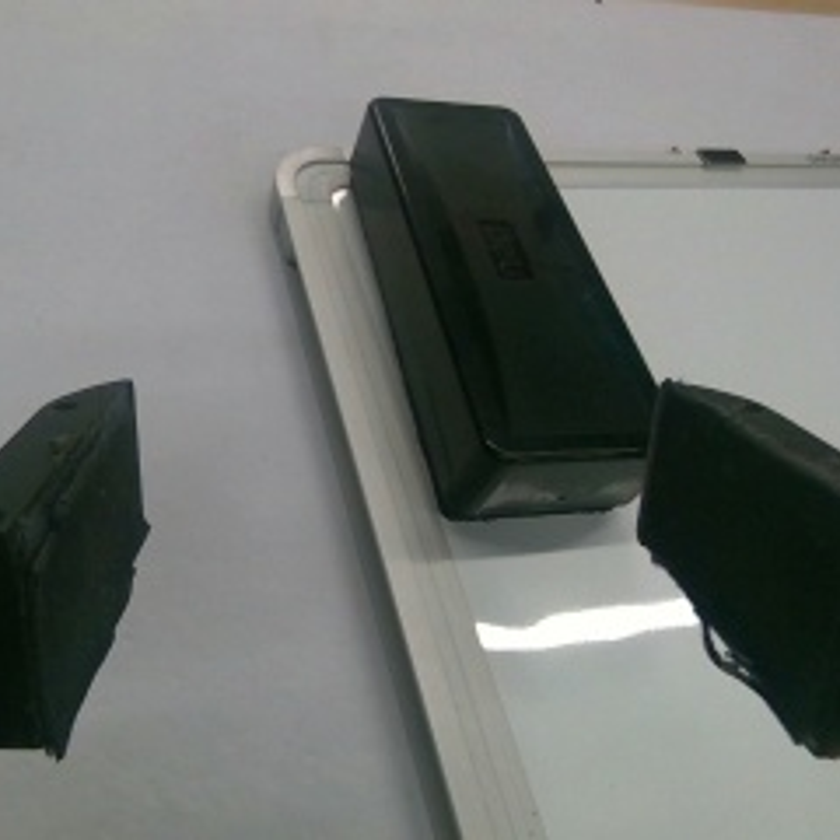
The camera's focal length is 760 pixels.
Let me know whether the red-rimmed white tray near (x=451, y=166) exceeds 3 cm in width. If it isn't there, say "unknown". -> unknown
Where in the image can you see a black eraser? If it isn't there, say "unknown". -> (x=498, y=334)
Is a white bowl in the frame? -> No.
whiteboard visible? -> Yes.
